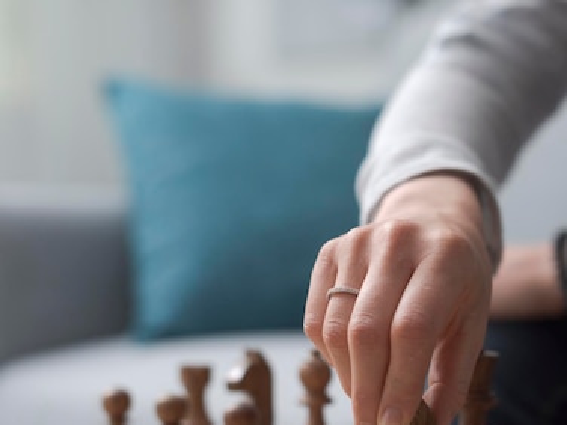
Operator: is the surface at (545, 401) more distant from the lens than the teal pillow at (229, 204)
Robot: no
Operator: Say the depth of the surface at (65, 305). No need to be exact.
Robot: 9 ft
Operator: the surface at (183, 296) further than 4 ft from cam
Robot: yes
